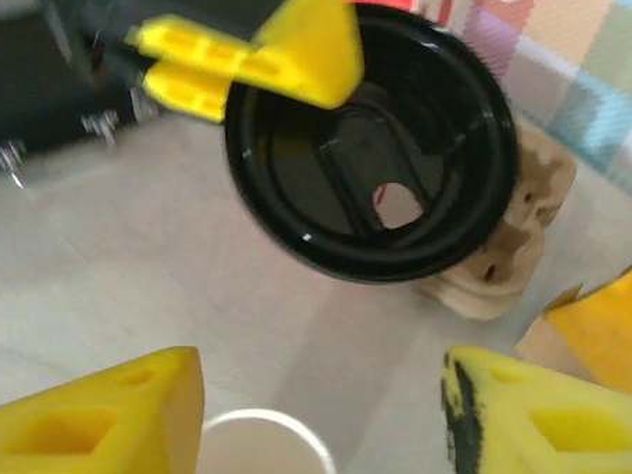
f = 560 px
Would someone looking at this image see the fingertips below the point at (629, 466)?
No.
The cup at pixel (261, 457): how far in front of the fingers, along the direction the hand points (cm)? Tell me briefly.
About 14.3 cm.
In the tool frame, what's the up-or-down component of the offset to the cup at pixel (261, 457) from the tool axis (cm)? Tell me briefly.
Jog 21.9 cm down.
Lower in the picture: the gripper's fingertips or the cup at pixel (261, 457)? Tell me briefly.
The cup at pixel (261, 457) is lower in the picture.
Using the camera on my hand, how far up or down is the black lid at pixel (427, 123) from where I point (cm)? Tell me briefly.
Around 0.5 cm up, I think.
